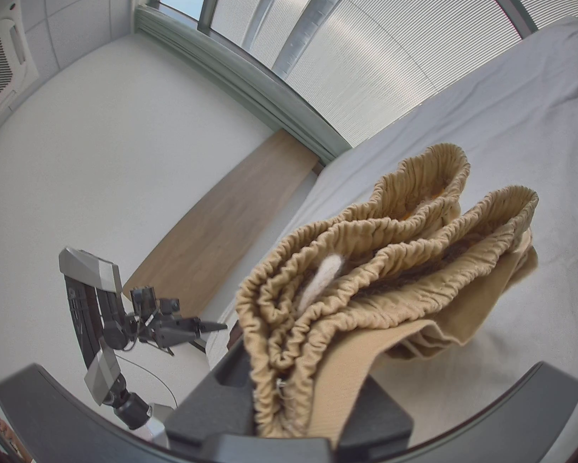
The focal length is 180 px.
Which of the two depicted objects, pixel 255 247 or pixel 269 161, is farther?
pixel 269 161

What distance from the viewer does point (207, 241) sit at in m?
0.930

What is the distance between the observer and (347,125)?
3.767 feet

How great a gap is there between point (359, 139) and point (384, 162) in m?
0.712

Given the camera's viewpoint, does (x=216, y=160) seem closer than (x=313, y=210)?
No

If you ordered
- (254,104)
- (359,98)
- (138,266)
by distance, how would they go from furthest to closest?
(254,104) > (359,98) > (138,266)

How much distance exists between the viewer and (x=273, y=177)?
1185 millimetres

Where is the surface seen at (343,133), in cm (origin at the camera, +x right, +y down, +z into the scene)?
(40.0, -71.0, 120.9)

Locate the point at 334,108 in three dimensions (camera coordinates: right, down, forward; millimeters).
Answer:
(317, -844, 1102)

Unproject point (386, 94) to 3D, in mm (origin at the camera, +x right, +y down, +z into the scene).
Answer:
(587, -805, 847)

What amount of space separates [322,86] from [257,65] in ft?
1.731

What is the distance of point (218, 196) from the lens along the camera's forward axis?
3.300ft

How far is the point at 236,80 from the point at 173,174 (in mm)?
846

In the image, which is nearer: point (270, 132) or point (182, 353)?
point (182, 353)

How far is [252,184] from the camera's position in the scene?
1109 millimetres

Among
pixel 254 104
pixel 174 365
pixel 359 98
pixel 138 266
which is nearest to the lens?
pixel 174 365

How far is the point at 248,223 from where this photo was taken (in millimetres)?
1045

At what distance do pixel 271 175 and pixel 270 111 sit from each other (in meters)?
0.513

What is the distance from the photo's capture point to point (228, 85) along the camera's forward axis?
3.756ft

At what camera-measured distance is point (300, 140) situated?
131.7 centimetres

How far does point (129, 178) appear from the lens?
818mm

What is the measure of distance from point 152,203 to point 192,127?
590 millimetres

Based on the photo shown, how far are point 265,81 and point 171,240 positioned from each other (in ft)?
3.843
